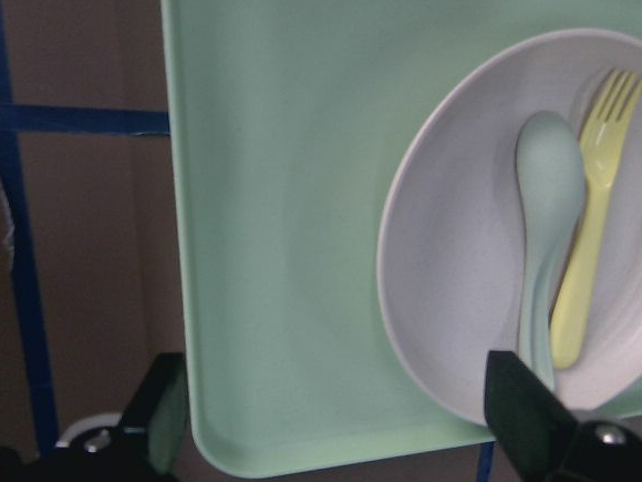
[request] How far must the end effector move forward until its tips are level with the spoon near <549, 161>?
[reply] 3.0 in ahead.
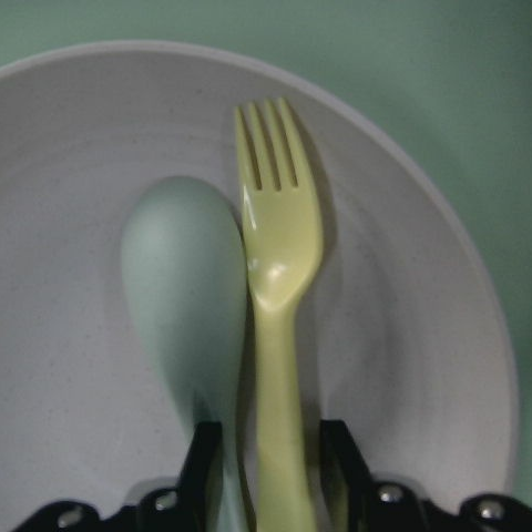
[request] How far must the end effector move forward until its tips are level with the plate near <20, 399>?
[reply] 0.3 in ahead.
